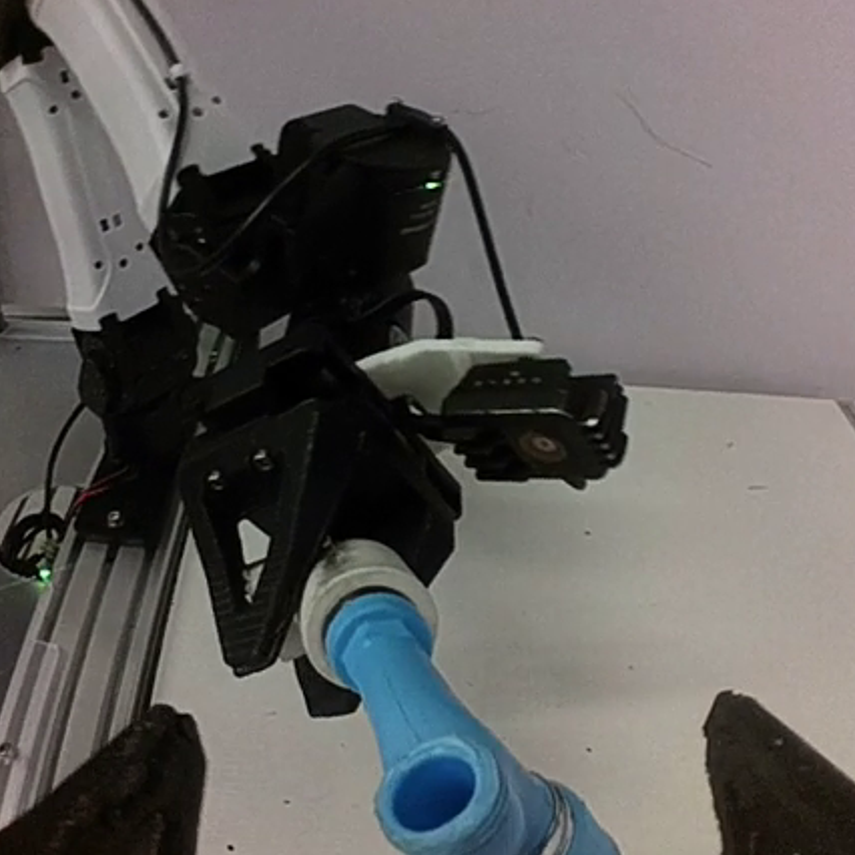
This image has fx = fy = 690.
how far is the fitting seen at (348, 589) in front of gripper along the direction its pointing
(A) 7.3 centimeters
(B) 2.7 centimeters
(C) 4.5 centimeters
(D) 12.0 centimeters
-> (A)
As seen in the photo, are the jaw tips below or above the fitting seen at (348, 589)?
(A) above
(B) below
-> (B)
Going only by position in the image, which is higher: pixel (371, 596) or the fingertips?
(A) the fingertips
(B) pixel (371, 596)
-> (B)
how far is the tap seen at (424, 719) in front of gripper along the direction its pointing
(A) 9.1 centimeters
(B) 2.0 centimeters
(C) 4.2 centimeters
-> (B)
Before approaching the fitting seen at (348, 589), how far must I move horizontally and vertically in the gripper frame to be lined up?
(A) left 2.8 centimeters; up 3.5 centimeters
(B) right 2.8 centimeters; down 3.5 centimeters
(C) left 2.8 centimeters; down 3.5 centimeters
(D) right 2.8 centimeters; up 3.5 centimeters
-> (C)
